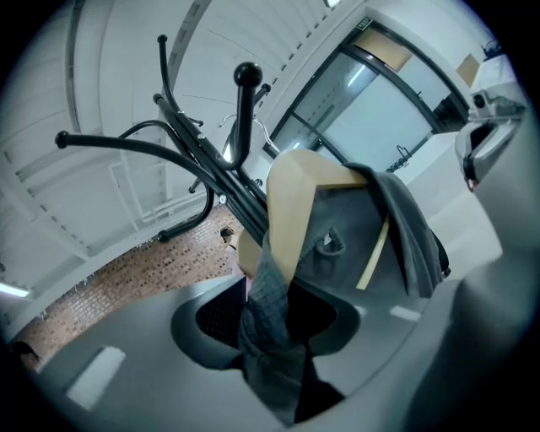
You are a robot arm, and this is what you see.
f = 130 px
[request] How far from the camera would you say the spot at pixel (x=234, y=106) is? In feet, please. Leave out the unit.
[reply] 5.1
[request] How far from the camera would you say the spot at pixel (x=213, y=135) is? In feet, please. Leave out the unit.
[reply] 5.8
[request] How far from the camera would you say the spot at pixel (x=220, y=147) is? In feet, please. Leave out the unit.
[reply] 6.9
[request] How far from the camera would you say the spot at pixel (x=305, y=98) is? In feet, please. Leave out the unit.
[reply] 5.9
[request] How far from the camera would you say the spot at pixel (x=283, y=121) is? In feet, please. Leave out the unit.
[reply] 7.2
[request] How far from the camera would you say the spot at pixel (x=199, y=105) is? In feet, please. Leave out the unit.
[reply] 3.9
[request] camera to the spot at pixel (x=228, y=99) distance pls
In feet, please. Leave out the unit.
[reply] 4.5
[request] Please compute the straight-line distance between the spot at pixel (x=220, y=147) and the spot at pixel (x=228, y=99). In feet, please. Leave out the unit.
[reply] 2.9
